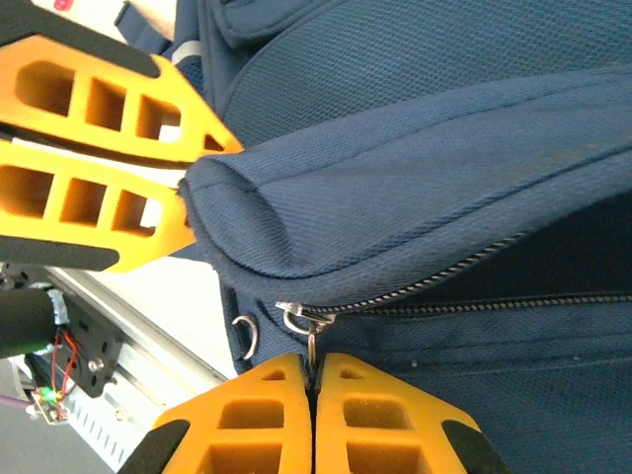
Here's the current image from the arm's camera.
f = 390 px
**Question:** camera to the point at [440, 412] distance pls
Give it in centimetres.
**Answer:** 6.5

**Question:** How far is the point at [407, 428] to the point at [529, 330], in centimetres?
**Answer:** 7.0

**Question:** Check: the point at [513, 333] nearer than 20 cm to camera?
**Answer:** Yes.

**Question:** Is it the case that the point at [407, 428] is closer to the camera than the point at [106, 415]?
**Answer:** Yes.

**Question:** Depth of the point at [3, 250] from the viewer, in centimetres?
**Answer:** 8.3

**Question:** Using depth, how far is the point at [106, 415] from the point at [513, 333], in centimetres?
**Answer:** 38.1

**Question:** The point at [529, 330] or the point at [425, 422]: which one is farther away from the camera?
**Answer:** point at [529, 330]

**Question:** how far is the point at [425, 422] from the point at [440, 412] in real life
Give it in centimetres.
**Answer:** 0.5

